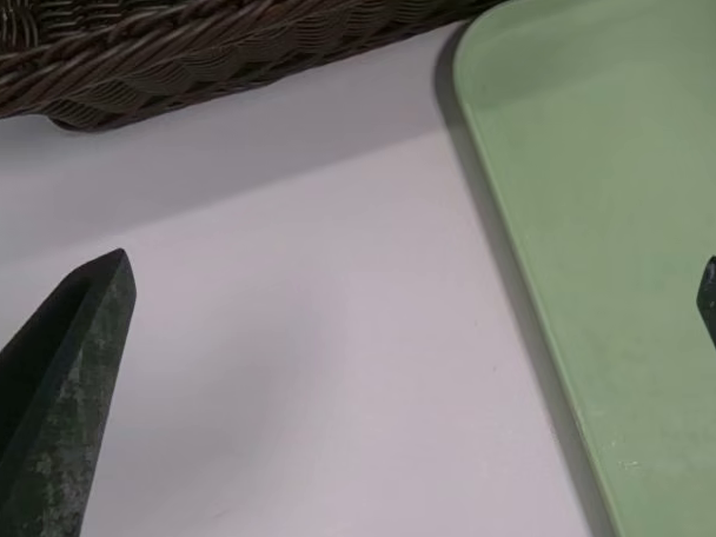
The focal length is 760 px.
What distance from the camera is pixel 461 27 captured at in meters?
0.348

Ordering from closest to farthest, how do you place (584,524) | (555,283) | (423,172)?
(584,524)
(555,283)
(423,172)

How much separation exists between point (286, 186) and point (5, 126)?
0.139m

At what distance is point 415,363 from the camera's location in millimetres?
306

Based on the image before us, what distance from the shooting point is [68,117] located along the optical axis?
312 mm

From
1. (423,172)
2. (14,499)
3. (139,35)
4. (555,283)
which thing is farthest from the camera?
(423,172)

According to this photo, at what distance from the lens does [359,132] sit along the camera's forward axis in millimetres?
338

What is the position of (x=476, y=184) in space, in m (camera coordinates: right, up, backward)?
(0.051, 0.035, -0.326)

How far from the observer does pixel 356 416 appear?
301 millimetres

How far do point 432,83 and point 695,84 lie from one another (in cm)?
11.2

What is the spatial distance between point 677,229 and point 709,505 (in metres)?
0.109

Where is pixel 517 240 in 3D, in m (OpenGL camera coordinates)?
(0.065, 0.011, -0.310)

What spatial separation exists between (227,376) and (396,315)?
0.074 m

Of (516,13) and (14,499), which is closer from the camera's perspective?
(14,499)

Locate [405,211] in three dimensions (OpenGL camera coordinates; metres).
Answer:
(0.020, 0.024, -0.325)

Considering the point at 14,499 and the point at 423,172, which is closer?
the point at 14,499

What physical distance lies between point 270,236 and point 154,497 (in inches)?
4.62

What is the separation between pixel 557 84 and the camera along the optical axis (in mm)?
333

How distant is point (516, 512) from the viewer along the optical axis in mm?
285

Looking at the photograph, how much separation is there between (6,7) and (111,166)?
0.082 m

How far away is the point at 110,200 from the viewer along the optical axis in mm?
340

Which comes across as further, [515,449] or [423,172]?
[423,172]

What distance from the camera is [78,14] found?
0.351 meters
